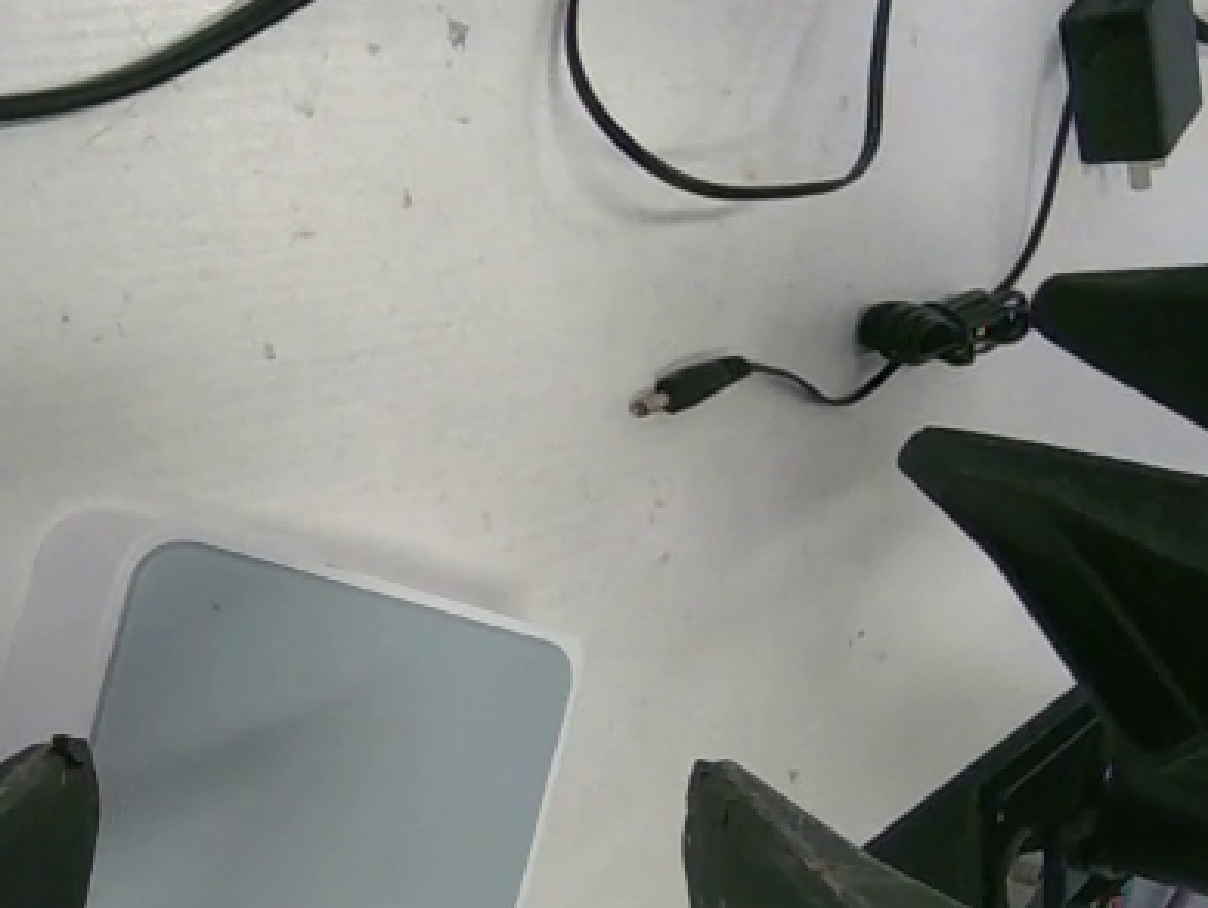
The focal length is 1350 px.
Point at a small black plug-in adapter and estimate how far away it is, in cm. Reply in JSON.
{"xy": [1125, 29], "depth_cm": 38.5}
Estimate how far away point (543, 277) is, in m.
0.26
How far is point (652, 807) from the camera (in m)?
0.32
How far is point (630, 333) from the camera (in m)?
0.28
